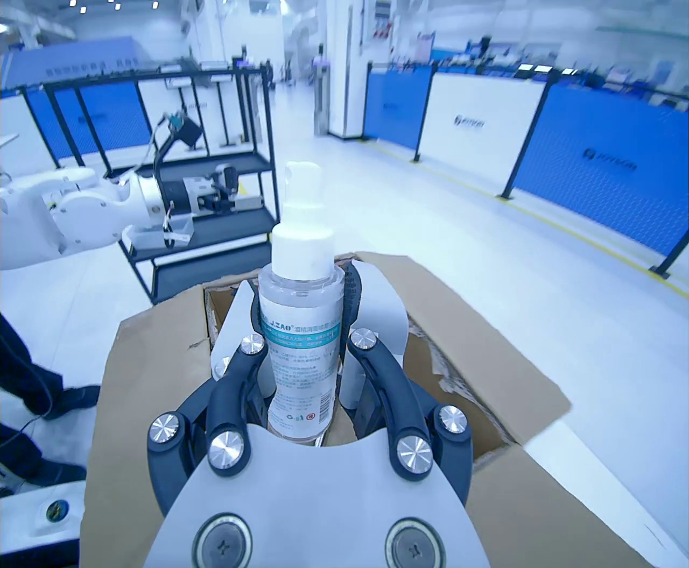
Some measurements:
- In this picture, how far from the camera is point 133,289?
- 158.2 centimeters.
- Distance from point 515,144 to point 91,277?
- 387.2 centimeters.
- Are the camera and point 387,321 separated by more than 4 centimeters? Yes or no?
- Yes.
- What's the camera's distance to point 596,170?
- 196.5 centimeters.
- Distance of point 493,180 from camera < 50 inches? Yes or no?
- No.
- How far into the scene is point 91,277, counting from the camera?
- 165.6 centimeters.
